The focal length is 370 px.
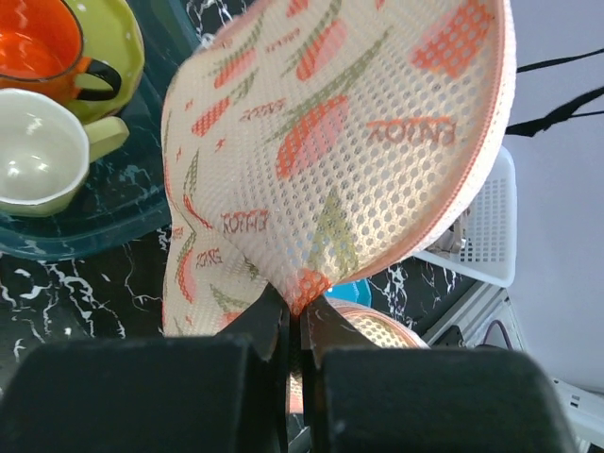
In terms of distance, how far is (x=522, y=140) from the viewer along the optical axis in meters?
0.691

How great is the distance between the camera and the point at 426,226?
91 mm

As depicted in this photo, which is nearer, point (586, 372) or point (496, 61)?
point (496, 61)

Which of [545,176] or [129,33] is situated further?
[545,176]

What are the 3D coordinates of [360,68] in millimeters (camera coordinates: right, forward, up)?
(16, 105, 46)

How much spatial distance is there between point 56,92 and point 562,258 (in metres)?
0.848

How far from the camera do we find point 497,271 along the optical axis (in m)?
0.657

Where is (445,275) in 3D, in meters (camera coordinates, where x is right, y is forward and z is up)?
(0.276, 0.710, -0.087)

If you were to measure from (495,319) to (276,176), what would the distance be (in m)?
0.825

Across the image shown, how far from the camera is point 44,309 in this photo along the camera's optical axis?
34.4cm

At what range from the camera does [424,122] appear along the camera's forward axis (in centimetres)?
9.0

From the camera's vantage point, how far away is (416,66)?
95 millimetres

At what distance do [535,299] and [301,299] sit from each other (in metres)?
0.865

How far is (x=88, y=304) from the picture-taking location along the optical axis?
36.4 cm

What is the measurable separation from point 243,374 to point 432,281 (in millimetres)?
700

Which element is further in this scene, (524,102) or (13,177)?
(524,102)

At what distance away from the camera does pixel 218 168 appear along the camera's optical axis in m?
0.127
